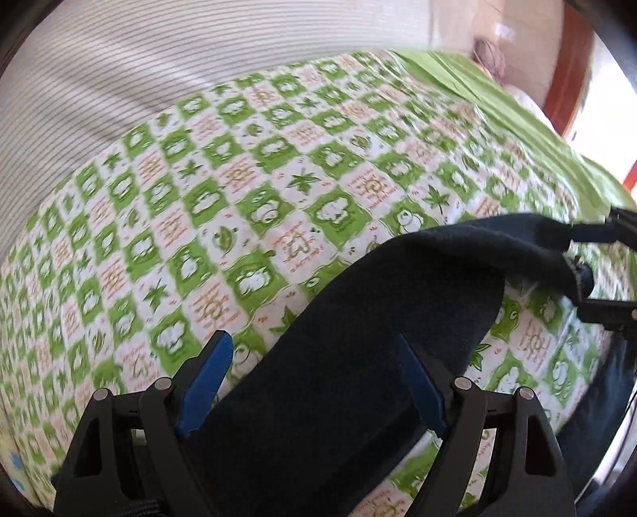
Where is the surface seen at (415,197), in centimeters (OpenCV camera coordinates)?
(9.4, -6.3, 20.4)

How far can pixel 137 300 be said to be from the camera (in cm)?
18.4

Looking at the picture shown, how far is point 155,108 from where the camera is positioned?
0.713 ft

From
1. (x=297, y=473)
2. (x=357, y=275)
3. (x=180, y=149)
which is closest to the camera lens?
(x=297, y=473)

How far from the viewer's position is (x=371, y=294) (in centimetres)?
15.9

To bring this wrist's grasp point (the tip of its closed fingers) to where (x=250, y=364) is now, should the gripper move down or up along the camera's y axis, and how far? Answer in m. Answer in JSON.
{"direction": "down", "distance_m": 0.036}

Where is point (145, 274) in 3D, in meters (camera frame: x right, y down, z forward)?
(-0.159, 0.007, 0.194)

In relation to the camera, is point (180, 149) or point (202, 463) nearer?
point (202, 463)

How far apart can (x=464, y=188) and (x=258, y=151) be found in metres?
0.218

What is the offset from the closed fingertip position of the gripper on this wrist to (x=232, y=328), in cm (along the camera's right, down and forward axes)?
(-6.0, 1.2, 4.4)

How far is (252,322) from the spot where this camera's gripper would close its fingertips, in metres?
0.064

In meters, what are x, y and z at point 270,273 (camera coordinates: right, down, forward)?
(-0.033, 0.005, 0.188)

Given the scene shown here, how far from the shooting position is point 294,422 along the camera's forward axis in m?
0.120

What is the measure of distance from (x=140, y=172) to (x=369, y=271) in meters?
0.269

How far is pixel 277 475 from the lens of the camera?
105 millimetres

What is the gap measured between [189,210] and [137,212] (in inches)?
2.83

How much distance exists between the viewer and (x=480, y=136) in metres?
0.240

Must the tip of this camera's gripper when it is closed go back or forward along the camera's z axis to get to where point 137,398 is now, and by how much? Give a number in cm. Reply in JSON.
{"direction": "back", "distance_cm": 7.6}

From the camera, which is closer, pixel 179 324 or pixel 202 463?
pixel 202 463

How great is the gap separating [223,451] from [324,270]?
0.488 feet

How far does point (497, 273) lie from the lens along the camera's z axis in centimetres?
15.5

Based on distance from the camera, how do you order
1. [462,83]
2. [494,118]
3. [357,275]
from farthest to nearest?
[462,83], [494,118], [357,275]

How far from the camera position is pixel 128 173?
212 millimetres

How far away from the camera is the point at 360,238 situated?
192 mm

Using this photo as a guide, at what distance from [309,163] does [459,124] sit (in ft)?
0.742

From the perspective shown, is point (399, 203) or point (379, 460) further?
point (399, 203)

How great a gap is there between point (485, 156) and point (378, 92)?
173mm
